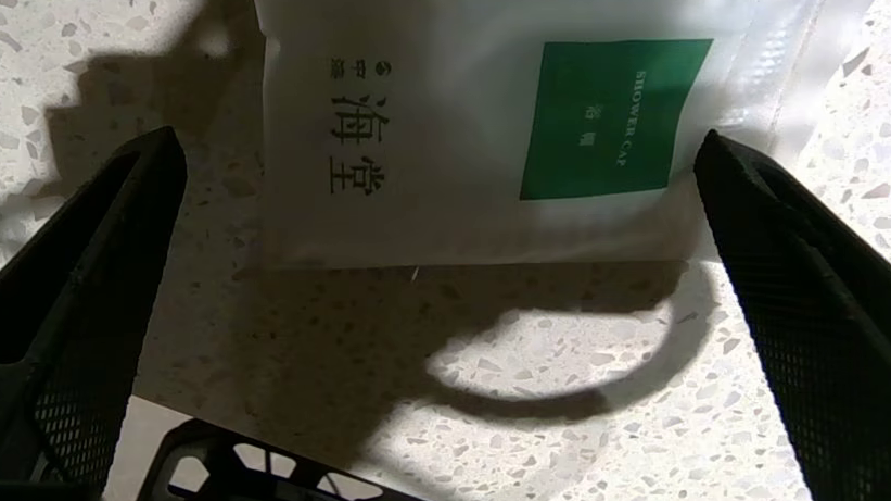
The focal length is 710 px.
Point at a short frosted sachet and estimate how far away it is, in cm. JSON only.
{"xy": [452, 75], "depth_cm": 11.8}
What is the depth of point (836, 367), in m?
0.086
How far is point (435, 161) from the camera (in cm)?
12.6
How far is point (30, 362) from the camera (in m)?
0.076
